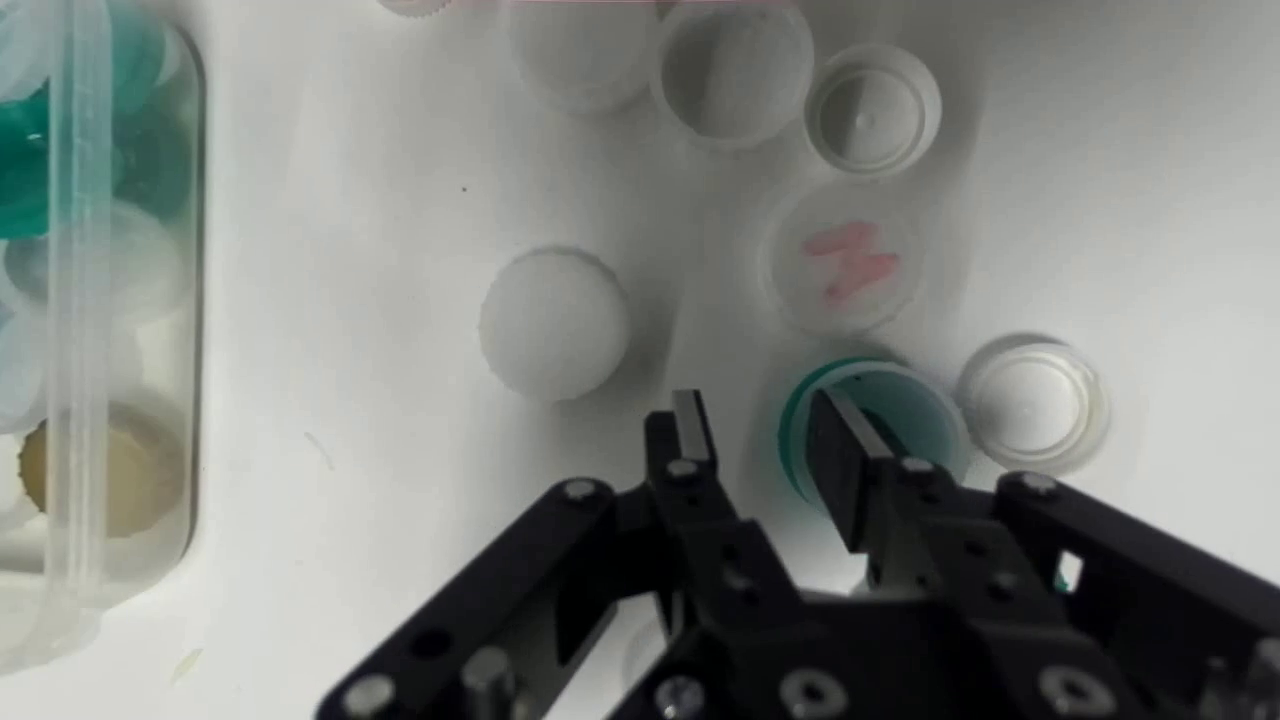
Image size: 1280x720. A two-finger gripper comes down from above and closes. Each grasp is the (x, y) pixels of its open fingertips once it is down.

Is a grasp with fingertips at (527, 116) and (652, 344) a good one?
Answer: No

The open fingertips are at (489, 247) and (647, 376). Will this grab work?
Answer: Yes

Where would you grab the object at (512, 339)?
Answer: [[496, 210], [619, 438]]

